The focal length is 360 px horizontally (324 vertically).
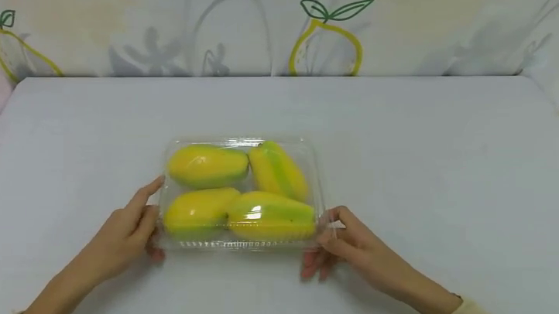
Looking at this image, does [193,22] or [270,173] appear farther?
[193,22]

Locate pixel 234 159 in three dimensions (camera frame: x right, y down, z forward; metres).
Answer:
(-0.061, 0.004, 0.485)

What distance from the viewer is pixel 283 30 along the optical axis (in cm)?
61.3

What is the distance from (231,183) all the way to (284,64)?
0.306 meters

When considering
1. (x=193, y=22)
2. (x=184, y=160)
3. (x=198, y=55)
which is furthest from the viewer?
(x=198, y=55)

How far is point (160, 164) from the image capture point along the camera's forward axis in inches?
19.06

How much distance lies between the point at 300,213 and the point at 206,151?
15.1 centimetres

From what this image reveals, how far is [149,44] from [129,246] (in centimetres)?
39.4

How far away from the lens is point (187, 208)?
46.0 centimetres

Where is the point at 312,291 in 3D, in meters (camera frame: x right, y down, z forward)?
(0.039, 0.182, 0.477)

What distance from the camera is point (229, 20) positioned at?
0.583 meters

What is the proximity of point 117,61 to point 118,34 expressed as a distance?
0.217 ft

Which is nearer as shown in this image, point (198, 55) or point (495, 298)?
point (495, 298)

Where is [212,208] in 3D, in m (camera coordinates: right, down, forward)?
(-0.084, 0.070, 0.453)

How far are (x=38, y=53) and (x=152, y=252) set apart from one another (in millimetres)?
468

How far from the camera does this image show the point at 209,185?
0.480 m

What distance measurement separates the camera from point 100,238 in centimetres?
40.1

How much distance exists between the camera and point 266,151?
0.493 m

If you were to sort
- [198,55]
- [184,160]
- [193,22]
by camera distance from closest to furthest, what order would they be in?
[184,160], [193,22], [198,55]

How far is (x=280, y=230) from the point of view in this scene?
439 mm

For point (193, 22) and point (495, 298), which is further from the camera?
point (193, 22)

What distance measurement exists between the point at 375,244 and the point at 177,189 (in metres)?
0.248

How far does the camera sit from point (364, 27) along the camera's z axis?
23.99 inches
